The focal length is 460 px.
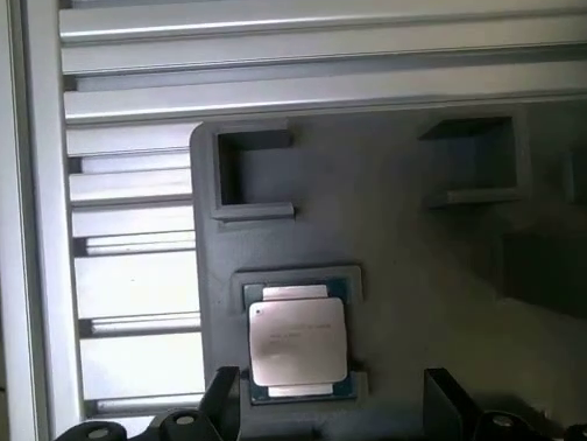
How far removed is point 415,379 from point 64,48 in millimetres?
231

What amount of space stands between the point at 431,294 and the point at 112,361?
0.512ft

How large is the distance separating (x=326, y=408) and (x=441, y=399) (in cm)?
9.0

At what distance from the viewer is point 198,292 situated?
0.21 meters

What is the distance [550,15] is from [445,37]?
53 mm

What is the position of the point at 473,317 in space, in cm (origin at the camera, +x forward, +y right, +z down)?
(21.2, 8.4, 4.6)

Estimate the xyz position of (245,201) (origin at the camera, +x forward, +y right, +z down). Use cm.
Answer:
(21.6, -2.3, -0.9)

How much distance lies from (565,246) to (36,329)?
234 millimetres

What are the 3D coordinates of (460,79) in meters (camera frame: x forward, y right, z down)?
(0.221, 0.080, -0.067)

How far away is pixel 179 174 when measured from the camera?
0.724ft

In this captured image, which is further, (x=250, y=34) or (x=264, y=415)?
(x=250, y=34)

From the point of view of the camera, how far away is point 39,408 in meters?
0.22

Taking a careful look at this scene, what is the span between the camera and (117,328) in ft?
0.73

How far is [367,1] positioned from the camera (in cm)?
22.3

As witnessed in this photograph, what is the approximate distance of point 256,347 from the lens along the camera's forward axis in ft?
0.65

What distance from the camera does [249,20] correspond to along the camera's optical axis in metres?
0.22

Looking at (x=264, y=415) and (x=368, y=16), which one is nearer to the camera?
(x=264, y=415)

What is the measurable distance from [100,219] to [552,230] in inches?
8.44

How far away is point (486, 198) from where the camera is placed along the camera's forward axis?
0.18 metres

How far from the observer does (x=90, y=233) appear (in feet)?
0.72
